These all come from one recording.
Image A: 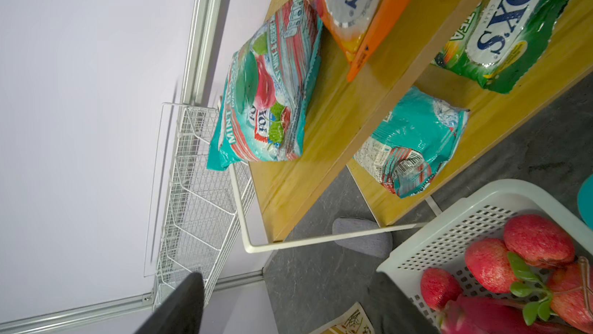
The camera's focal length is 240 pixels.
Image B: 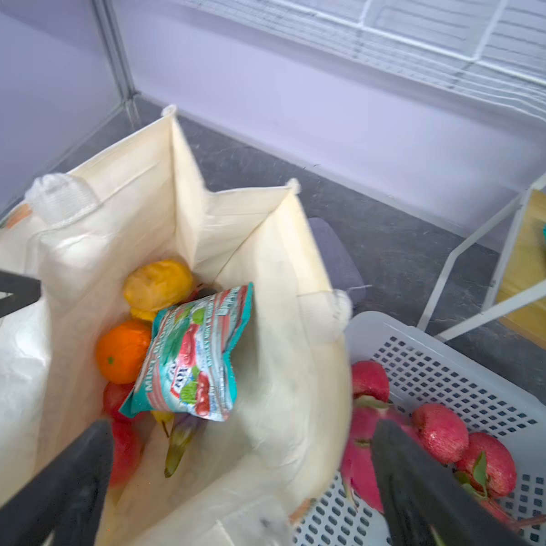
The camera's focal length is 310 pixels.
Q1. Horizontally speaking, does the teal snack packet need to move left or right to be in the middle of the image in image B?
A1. Right

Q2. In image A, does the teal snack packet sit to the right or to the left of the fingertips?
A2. Right

